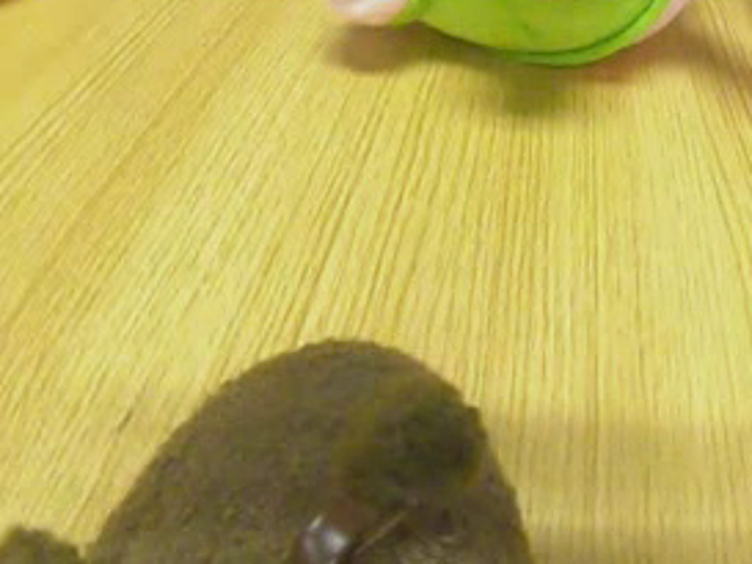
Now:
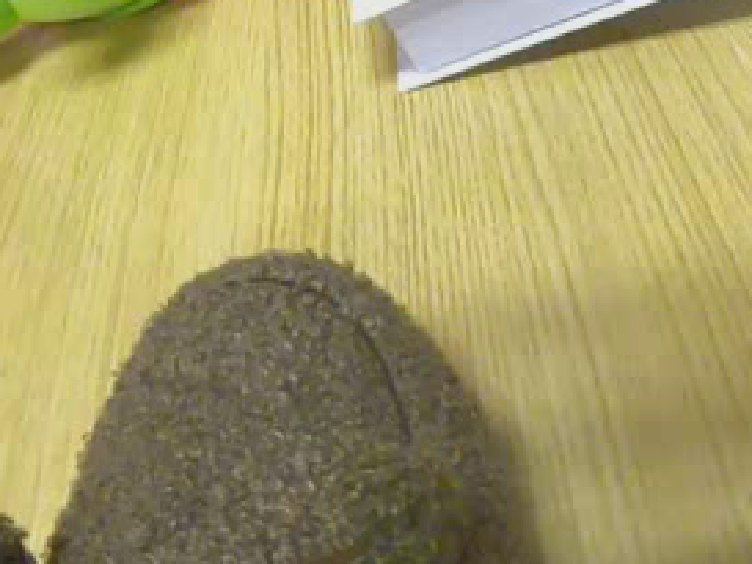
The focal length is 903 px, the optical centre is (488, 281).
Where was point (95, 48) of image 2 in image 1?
[486, 82]
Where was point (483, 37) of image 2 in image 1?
out of view
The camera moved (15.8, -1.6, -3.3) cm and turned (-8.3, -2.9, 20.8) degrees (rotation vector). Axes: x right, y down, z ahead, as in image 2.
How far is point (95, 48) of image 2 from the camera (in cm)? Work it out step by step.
In image 1: (486, 82)
Lens distortion: too large to triangulate
Estimated depth: about 37.4 cm
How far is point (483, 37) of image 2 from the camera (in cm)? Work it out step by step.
In image 1: out of view, so can't triangulate
Estimated depth: about 29.7 cm
